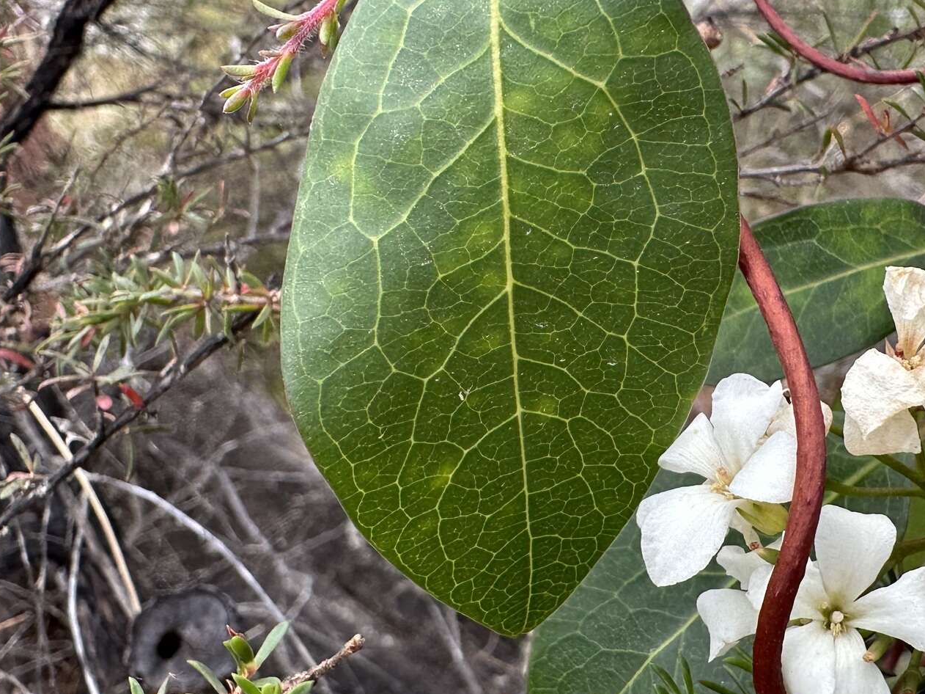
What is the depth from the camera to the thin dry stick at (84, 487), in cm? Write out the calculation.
Opposite edges: (28, 392), (139, 610)
Actual span across the line of sight ≈ 6.2 cm
Apparent span = sqrt((139 - 28)^2 + (610 - 392)^2) = 245 px
Focal length ≈ 1140 px
Distance = focal length * actual span / apparent span = 1140 * 6.2 / 245 = 28.8 cm
